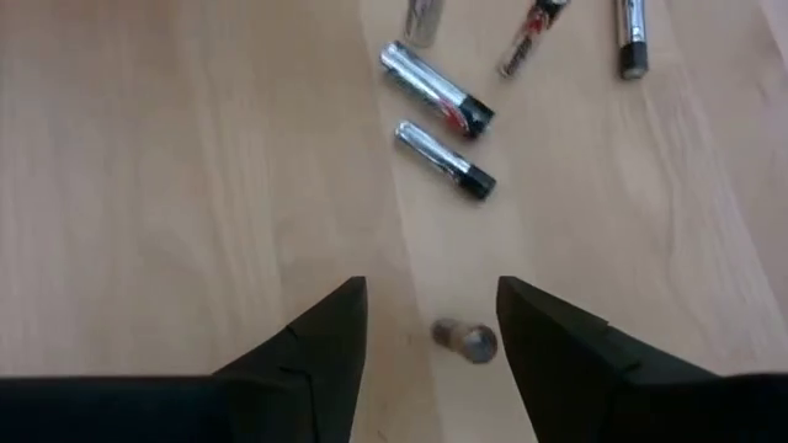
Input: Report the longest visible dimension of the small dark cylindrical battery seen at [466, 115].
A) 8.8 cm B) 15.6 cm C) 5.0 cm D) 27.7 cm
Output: C
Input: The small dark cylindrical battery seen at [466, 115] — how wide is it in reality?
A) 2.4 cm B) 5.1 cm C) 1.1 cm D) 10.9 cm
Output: C
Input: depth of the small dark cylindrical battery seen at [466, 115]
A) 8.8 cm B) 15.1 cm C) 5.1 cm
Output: B
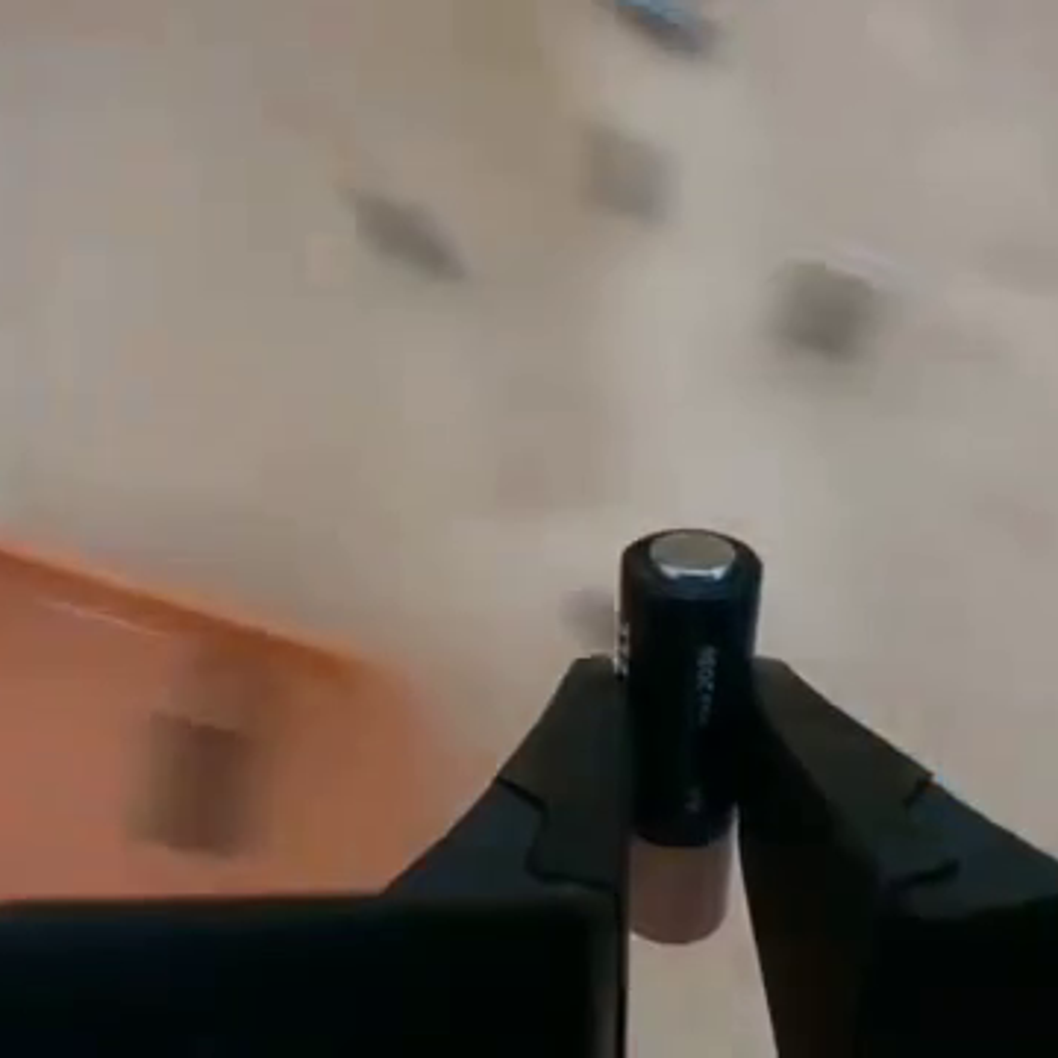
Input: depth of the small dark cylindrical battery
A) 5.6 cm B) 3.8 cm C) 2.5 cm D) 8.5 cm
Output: D
